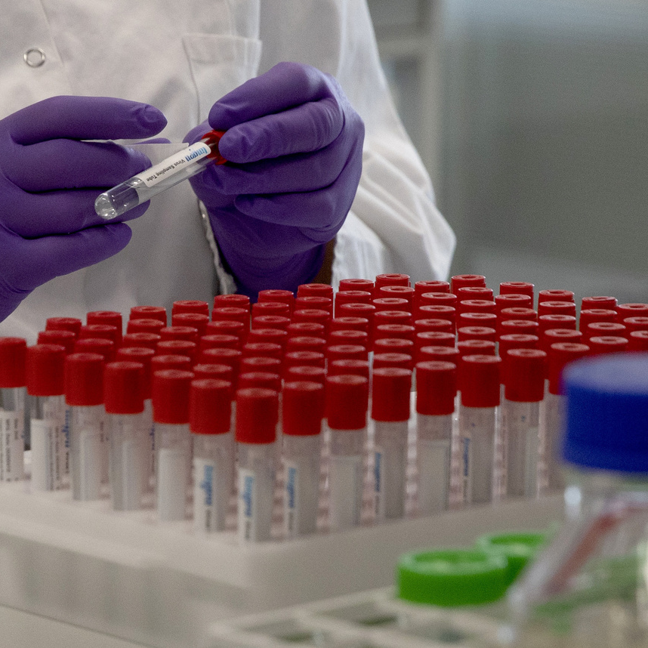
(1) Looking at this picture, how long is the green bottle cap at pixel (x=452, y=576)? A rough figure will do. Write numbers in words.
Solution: four centimetres
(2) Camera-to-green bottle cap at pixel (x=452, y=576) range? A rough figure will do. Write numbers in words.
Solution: fifty-seven centimetres
